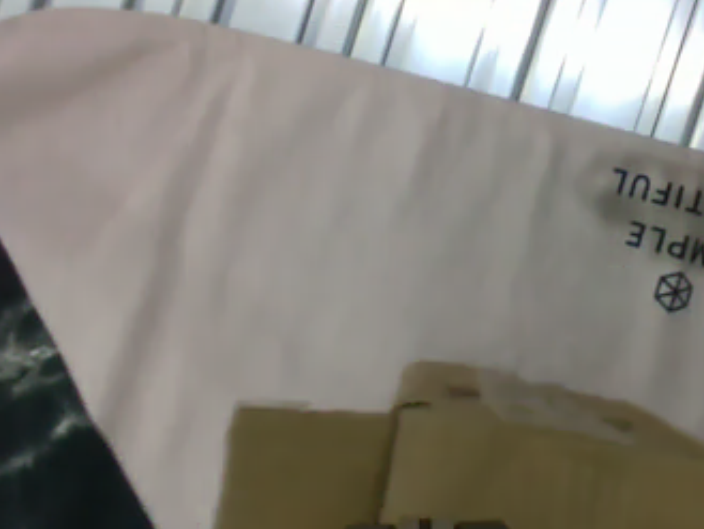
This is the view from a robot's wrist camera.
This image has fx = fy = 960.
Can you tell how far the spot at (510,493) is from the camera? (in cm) about 28.0 centimetres
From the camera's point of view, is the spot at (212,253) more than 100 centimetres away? nope
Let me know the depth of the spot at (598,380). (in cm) about 42.2 centimetres
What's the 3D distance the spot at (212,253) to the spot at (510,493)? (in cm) about 20.7 centimetres
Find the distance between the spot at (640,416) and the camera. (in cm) about 37.8 centimetres
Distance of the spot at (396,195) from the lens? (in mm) about 433 millimetres
